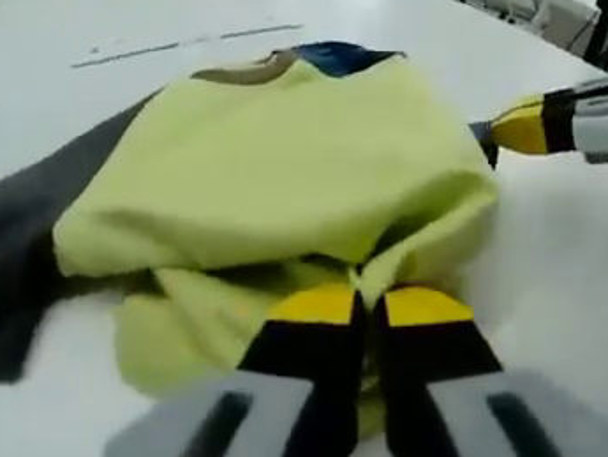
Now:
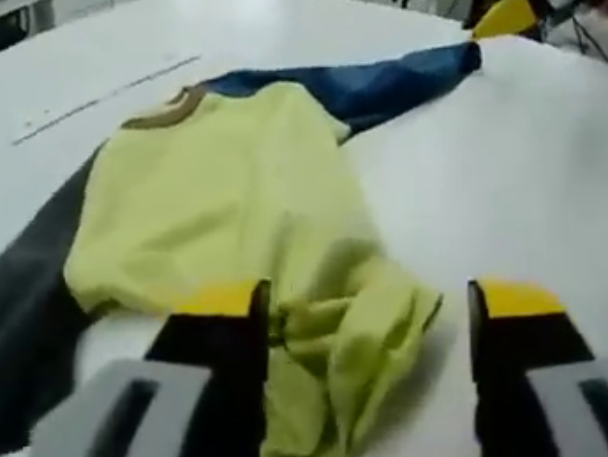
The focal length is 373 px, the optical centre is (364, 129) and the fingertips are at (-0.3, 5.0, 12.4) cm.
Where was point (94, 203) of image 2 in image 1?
[127, 151]
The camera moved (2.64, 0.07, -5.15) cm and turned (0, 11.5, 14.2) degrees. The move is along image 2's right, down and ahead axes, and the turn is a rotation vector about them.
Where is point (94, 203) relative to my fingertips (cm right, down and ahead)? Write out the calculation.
Match in image 1: (127, 151)
Lens distortion: too large to triangulate
Depth ≈ 22.3 cm
Right of the camera ≈ -20.4 cm
Down from the camera ≈ 5.6 cm
Offset = (right, down, depth) - fingertips = (-20.4, 5.6, 22.3) - (-0.3, 5.0, 12.4) = (-20.1, 0.6, 9.9) cm
Between the fingers? no
